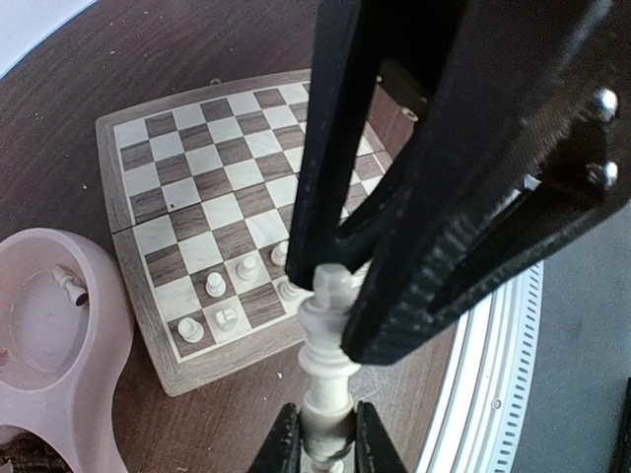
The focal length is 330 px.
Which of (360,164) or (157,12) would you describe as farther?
(157,12)

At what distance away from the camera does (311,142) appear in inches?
2.90

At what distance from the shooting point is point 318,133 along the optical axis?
0.07 m

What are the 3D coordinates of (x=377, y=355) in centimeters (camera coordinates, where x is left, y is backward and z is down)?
(-1.0, -6.3, 2.1)

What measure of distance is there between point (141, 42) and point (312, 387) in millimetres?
498

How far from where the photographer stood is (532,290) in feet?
1.22

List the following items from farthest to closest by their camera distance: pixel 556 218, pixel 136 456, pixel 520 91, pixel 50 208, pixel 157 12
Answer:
pixel 157 12 > pixel 50 208 > pixel 136 456 > pixel 556 218 > pixel 520 91

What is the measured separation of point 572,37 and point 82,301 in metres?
0.32

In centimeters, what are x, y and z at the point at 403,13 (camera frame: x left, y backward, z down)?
(-1.9, -6.5, -5.6)

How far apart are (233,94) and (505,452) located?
50.0 cm

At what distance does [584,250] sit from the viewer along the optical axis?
1.429 feet

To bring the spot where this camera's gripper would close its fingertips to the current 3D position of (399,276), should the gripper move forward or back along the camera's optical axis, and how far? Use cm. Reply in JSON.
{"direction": "back", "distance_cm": 4.1}

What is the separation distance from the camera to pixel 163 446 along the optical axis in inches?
8.53

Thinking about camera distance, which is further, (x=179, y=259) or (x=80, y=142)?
(x=80, y=142)

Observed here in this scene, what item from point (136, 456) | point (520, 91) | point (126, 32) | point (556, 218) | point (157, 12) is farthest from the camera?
point (157, 12)

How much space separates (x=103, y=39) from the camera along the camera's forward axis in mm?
348

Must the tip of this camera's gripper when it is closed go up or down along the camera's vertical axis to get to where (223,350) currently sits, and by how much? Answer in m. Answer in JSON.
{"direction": "down", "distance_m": 0.027}

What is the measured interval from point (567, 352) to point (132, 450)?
0.51 meters

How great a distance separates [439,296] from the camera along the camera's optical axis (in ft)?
0.21

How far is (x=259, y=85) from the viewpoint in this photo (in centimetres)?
34.5

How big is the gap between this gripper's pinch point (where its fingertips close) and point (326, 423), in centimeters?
1.2

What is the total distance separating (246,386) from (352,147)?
0.24m

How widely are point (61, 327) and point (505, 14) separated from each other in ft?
1.07

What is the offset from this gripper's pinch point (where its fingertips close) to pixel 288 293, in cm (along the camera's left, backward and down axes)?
(3.0, -17.3, -1.5)

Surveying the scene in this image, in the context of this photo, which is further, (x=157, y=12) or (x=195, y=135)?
(x=157, y=12)

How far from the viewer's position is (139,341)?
24.3 centimetres

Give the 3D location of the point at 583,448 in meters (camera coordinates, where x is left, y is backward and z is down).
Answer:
(-0.361, -0.306, 0.283)
